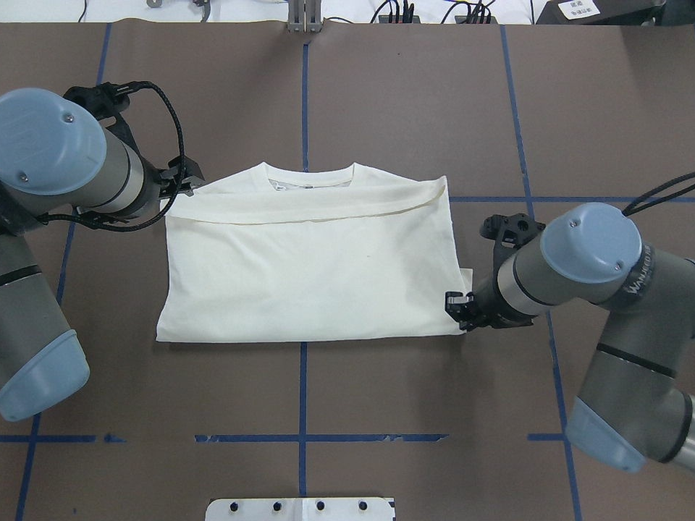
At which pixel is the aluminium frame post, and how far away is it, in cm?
(305, 16), 99.2 cm
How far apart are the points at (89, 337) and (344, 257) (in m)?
0.431
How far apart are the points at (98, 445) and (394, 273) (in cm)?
52.2
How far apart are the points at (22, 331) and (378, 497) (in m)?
0.533
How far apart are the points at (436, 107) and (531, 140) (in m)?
0.186
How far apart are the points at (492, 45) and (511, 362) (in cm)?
64.1
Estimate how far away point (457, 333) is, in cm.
81.5
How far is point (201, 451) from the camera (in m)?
0.750
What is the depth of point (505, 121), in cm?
96.7
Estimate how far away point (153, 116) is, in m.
0.956
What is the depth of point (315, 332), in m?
0.794
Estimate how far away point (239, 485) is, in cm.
73.3
